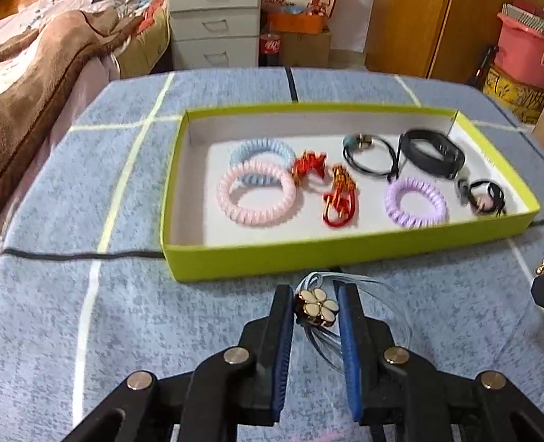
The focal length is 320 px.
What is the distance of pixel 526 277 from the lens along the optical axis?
0.611 ft

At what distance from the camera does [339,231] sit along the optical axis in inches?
8.42

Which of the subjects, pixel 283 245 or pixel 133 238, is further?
pixel 133 238

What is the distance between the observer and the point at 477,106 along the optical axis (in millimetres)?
364

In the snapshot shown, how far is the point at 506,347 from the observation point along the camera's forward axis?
0.153 meters

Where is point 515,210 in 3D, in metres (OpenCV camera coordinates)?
(0.208, -0.008, 0.218)

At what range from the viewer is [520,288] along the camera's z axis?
7.09 inches

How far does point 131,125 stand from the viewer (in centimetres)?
30.1

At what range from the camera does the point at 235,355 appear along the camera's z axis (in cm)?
7.8

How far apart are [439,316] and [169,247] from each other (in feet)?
0.534

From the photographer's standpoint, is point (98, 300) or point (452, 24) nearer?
point (98, 300)

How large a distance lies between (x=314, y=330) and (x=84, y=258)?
166 millimetres

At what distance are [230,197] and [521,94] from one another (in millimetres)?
1105

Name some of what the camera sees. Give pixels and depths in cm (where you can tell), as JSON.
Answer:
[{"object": "blue coil tie", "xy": [261, 146]}, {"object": "purple coil tie", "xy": [416, 202]}, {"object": "lime-green tray", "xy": [346, 252], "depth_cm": 18.3}, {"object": "pink coil tie", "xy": [257, 198]}, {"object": "black band", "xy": [431, 152]}, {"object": "flower-charm hair tie", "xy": [313, 307]}]

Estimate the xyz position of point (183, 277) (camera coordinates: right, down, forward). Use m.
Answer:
(-0.053, 0.034, 0.184)

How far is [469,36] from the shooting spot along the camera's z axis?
0.821 m

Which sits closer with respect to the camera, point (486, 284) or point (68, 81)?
point (486, 284)

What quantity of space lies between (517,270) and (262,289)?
19.2 centimetres
